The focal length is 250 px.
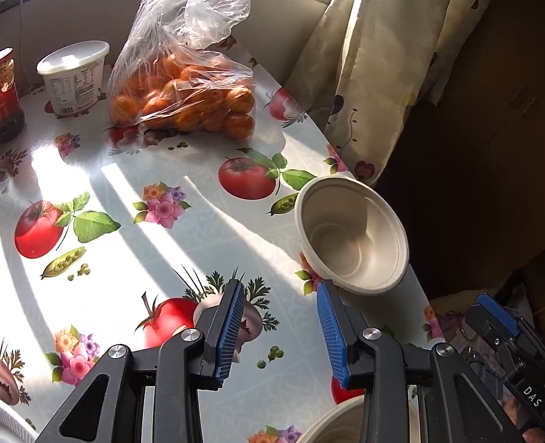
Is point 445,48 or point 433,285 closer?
point 445,48

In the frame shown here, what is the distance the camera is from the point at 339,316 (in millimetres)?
88

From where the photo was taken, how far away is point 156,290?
0.189 m

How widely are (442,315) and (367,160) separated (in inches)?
25.60

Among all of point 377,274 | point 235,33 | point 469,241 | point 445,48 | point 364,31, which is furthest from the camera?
point 469,241

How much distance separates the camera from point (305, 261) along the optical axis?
253 millimetres

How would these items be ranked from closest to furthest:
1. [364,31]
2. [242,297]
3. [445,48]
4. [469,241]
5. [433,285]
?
1. [242,297]
2. [364,31]
3. [445,48]
4. [469,241]
5. [433,285]

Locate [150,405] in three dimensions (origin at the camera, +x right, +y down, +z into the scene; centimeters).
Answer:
(-9.5, 14.1, 13.6)

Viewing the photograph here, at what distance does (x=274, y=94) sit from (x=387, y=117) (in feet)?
0.717

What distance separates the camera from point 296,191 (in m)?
0.305

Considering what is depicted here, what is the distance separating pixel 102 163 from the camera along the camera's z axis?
0.235m

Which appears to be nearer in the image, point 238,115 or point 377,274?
point 377,274

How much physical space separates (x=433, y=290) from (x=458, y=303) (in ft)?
0.493

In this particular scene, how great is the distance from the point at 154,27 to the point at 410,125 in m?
0.870

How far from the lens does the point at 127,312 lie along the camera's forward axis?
0.557 feet

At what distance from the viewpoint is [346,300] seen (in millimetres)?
242

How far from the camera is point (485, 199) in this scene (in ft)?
1.992

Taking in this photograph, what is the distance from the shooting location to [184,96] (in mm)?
263

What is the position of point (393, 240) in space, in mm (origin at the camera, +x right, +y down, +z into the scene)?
(133, 21, 252)

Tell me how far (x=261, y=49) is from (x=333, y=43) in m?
0.176

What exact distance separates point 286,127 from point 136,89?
222mm

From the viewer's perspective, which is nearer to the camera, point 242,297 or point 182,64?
point 242,297

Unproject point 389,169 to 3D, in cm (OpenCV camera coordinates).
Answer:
(45.9, -20.7, 89.1)
